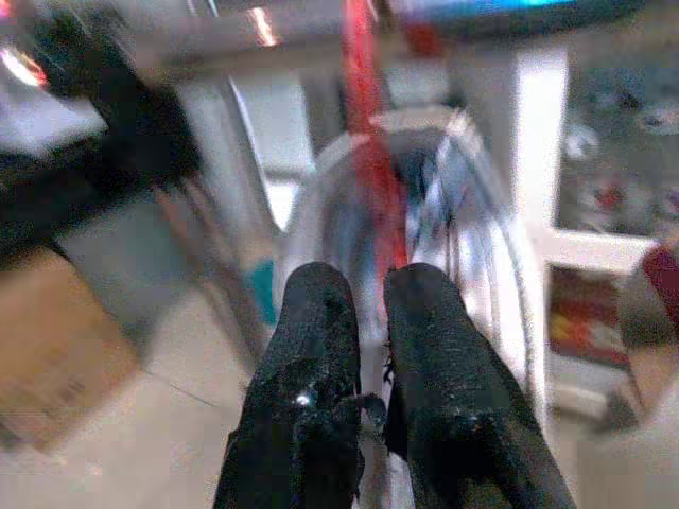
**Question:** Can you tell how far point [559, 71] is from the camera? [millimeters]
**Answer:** 545

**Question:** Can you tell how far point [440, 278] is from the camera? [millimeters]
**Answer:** 86

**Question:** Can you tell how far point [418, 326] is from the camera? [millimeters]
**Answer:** 71

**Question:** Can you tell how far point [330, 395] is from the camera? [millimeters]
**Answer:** 63

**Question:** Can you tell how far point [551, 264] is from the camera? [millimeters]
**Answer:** 725

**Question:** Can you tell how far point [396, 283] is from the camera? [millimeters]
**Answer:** 86

